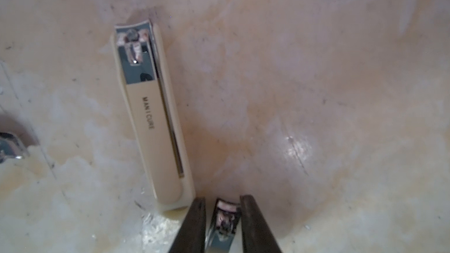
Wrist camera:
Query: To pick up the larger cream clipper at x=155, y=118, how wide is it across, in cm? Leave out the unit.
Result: 2
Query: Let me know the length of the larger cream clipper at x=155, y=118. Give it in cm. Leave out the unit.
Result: 9
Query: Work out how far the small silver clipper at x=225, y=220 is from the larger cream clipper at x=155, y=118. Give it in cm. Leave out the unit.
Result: 6
